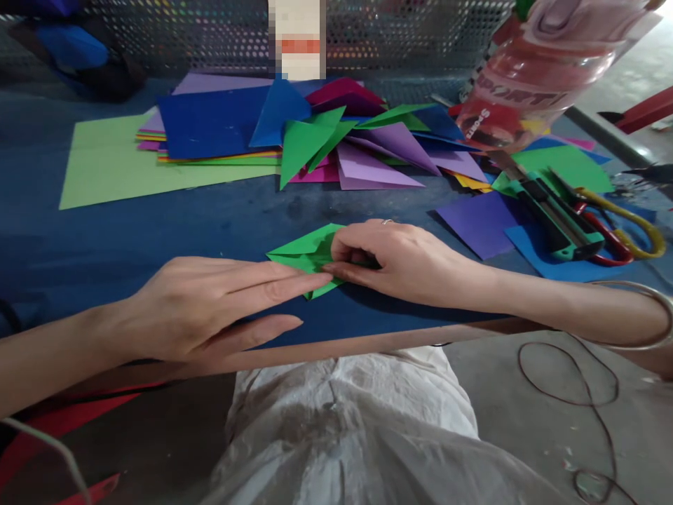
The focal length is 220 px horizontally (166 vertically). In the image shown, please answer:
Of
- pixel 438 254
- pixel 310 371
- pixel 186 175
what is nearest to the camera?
pixel 438 254

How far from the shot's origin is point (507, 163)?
0.261 metres

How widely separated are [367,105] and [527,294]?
0.331m

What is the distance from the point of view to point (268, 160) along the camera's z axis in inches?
10.84

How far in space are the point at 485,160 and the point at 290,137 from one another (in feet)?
0.838

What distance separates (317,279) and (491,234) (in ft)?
0.653

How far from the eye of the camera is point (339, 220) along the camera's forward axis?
237 millimetres

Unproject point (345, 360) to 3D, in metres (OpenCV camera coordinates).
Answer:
(0.016, 0.246, 0.376)

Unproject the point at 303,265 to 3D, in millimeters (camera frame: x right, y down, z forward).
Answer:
(-32, 17, 209)

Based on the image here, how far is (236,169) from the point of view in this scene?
26.7cm

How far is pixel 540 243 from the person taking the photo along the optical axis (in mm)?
225

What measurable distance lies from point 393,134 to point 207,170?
0.223 m

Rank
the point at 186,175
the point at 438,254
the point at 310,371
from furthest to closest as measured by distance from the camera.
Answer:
the point at 310,371 → the point at 186,175 → the point at 438,254

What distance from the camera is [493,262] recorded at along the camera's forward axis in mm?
218

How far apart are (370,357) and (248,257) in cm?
33.8

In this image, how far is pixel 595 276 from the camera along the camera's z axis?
20.7 centimetres

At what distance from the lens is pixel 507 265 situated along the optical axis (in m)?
0.217

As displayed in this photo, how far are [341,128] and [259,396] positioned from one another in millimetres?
544

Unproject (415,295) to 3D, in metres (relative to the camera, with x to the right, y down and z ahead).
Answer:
(0.056, 0.041, 0.155)

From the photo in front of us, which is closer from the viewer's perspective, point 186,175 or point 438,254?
point 438,254

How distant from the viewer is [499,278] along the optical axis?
0.149 m

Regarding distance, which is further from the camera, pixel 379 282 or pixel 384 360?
pixel 384 360

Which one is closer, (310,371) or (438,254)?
(438,254)
